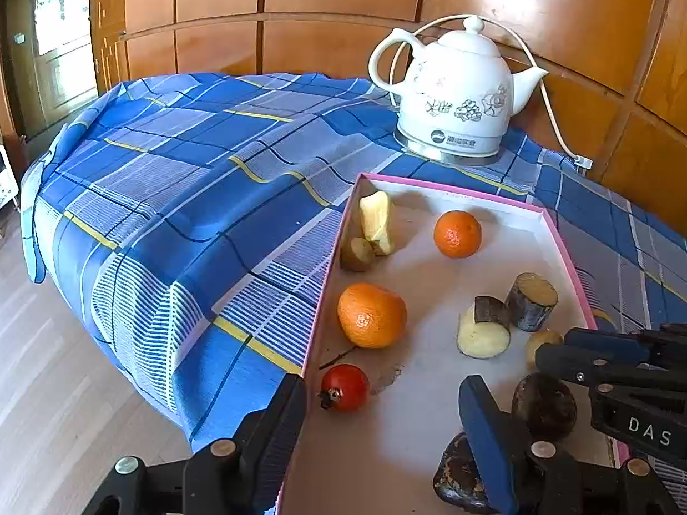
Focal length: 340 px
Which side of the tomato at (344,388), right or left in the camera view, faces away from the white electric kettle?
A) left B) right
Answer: A) left
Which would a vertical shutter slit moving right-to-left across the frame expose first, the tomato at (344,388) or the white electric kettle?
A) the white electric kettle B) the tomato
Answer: A) the white electric kettle
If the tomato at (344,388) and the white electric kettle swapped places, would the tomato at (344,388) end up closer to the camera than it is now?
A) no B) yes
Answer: A) no
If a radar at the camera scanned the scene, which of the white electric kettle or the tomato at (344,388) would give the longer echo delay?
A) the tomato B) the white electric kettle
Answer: B) the white electric kettle
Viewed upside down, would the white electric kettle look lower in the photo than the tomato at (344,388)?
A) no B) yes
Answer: B) yes
